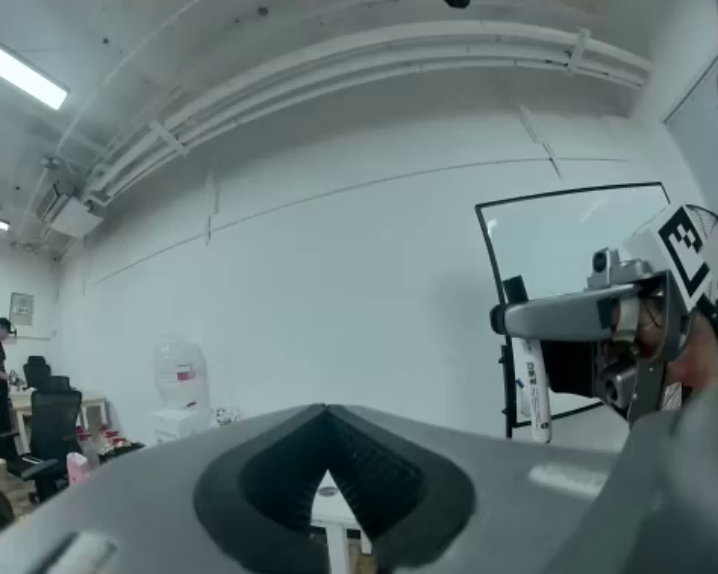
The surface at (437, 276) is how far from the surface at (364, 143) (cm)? approx. 101 centimetres
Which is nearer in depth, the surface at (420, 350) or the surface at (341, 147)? the surface at (420, 350)
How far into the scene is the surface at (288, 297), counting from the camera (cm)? approx. 129 centimetres
